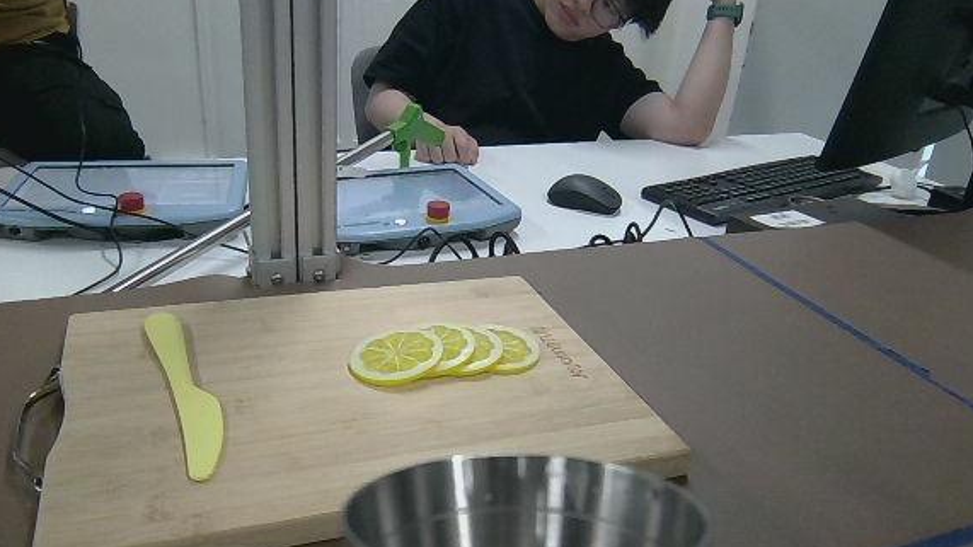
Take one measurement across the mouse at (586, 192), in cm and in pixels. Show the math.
Actual span ≈ 10.0 cm
Edges: (551, 187), (620, 198)
Span in the image = √((620 − 551)² + (198 − 187)²) = 70 px
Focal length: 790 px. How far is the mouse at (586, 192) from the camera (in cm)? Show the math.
Distance from the camera = focal length × actual span / span in the image = 790 × 10.0 / 70 = 112.9 cm
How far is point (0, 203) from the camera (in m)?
0.941
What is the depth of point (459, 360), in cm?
48.4
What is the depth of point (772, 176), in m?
1.279
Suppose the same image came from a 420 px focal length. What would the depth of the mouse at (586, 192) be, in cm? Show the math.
Distance from the camera = focal length × actual span / span in the image = 420 × 10.0 / 70 = 60.0 cm
